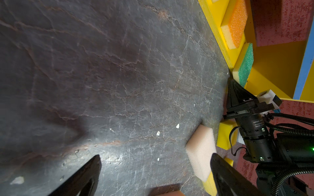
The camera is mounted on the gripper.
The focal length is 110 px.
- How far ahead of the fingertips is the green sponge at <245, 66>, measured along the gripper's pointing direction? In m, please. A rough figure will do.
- ~0.27 m.
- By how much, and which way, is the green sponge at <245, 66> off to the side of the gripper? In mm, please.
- Right: 274 mm.
